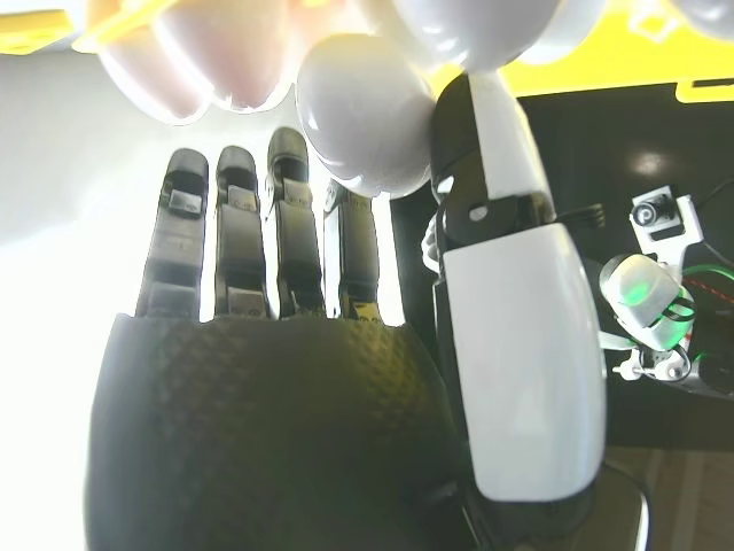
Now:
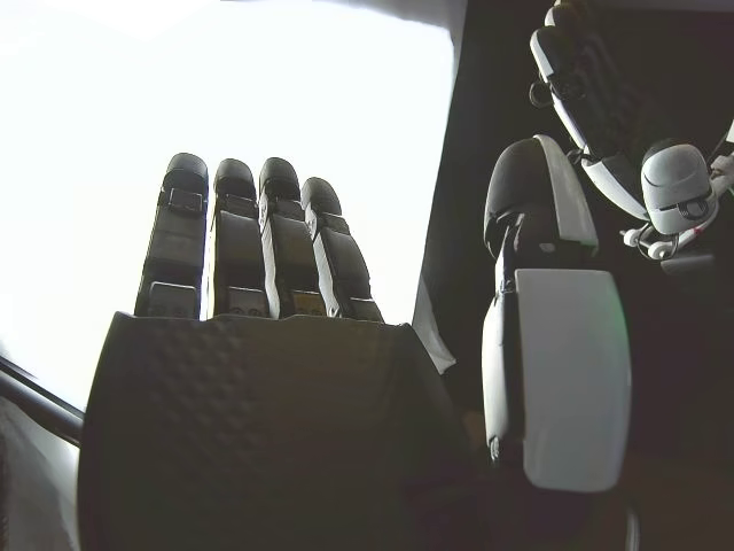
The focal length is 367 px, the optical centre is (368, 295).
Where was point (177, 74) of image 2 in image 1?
[101, 309]
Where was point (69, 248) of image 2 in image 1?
[55, 500]
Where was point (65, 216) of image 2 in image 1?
[42, 475]
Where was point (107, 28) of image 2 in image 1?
[20, 302]
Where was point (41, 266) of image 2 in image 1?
[36, 524]
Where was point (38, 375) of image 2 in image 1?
out of view
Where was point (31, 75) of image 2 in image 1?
out of view
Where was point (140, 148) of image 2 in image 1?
[90, 389]
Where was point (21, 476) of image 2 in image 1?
out of view
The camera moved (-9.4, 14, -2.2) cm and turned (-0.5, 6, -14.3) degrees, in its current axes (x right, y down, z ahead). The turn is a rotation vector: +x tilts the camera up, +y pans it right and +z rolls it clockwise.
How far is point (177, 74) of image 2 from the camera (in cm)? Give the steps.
In image 1: (101, 309)
Lens distortion: too large to triangulate
Depth ≈ 30.7 cm
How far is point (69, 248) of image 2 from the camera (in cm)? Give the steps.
In image 1: (55, 500)
Lens distortion: too large to triangulate
Depth ≈ 29.4 cm
